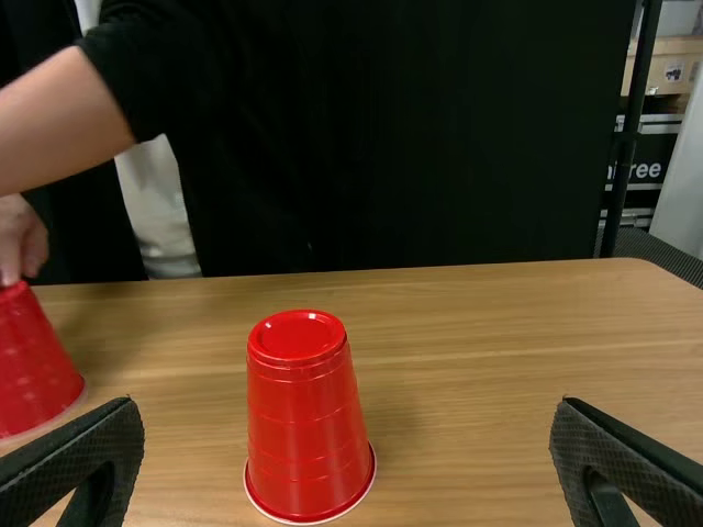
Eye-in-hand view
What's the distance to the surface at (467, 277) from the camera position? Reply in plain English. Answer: The camera is 61.1 cm from the surface at (467, 277).
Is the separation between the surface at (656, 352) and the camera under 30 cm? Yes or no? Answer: No
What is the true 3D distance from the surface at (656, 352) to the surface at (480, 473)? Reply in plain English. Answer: About 25.8 cm, straight-line.
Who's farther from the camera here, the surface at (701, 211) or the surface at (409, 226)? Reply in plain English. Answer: The surface at (701, 211), it's more distant.
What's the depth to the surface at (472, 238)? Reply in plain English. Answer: Roughly 87.8 cm from the viewpoint.
